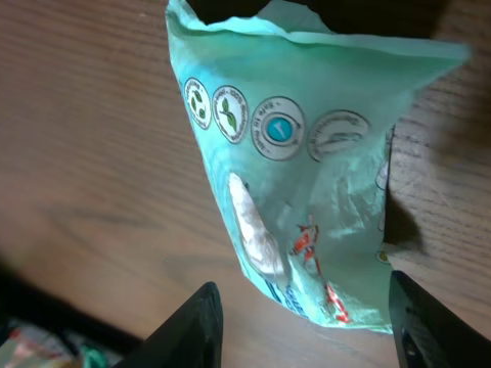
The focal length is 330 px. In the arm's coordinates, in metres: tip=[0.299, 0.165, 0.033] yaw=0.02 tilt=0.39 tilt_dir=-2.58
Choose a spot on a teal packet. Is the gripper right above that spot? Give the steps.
Teal packet: pixel (300, 91)
Going straight down, the gripper lands at: (304, 281)
Gap right in the image ≈ -0.005 m
Gap up in the image ≈ 0.055 m
Image right, in the arm's axes = (cos(yaw), sin(yaw)) = (cos(0.02), sin(0.02)) = (1.000, 0.020)
Image up, in the arm's axes = (-sin(yaw), cos(yaw)) = (-0.020, 1.000)
Move = gap right × image right + gap up × image up = -0.005 × (1.000, 0.020) + 0.055 × (-0.020, 1.000) = (-0.006, 0.055) m
New position = tip + move = (0.299, 0.165) + (-0.006, 0.055) = (0.293, 0.220) m
Length of the move = √((-0.006)² + 0.055²) = 0.055 m
Lined up (within 0.02 m)? 0.055 ≥ 0.02, so no
